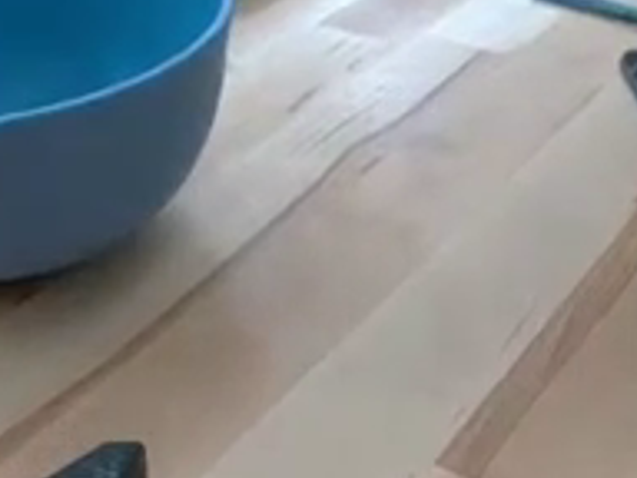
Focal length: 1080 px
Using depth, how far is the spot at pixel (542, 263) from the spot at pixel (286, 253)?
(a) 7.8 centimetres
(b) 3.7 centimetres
(a)
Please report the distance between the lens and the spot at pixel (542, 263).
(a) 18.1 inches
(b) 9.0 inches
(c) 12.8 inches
(c)
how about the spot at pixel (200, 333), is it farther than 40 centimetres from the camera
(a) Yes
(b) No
(b)
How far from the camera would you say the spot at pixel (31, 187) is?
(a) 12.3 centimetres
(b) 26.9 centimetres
(b)
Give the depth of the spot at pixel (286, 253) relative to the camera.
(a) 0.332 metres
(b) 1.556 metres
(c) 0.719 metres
(a)
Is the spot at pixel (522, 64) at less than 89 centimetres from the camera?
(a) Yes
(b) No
(a)
